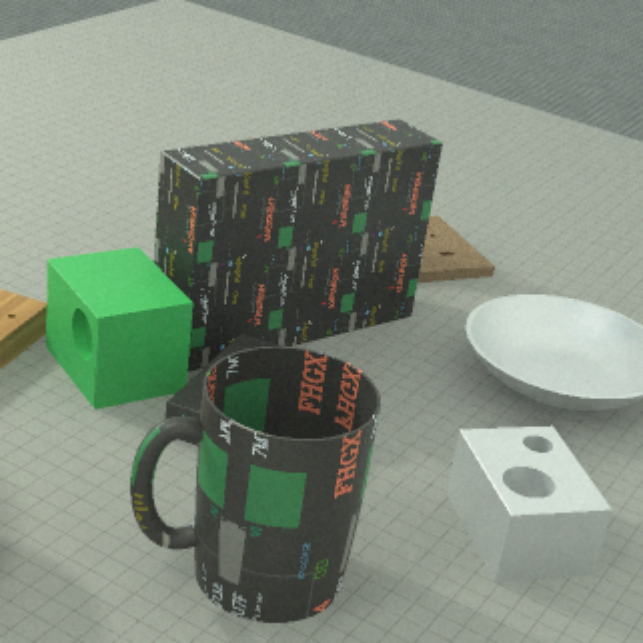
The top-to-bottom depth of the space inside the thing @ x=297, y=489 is 9.3cm.
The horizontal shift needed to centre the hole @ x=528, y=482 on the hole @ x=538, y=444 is 3.6cm.
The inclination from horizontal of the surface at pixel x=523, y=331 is 37 deg.
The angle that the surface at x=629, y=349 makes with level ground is 45 deg.
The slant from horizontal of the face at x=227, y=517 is 88 deg.
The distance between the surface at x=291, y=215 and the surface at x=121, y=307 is 11.6cm.
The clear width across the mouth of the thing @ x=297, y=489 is 7.3cm.
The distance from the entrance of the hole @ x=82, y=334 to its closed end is 0.7cm.
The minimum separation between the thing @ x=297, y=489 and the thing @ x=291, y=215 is 14.3cm.
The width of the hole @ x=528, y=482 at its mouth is 2.6cm.
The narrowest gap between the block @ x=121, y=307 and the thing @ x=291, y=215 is 0.4cm.
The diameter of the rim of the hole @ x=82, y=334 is 2.8cm.
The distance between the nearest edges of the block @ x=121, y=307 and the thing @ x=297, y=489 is 12.0cm.
